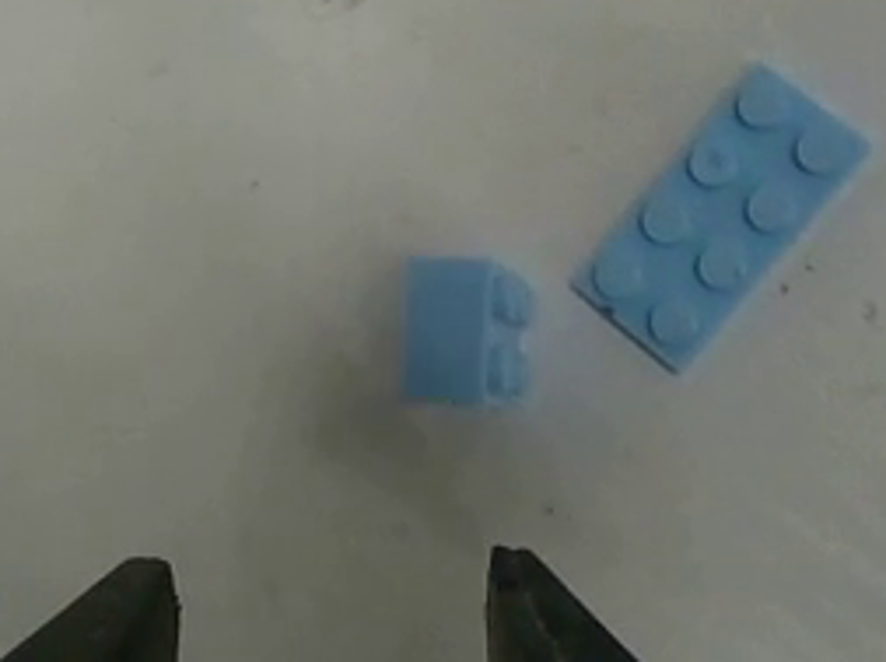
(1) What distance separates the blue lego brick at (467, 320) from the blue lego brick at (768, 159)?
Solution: ~3.7 centimeters.
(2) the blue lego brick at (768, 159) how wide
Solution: ~1.5 centimeters.
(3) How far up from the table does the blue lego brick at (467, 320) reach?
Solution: ~1.5 centimeters.
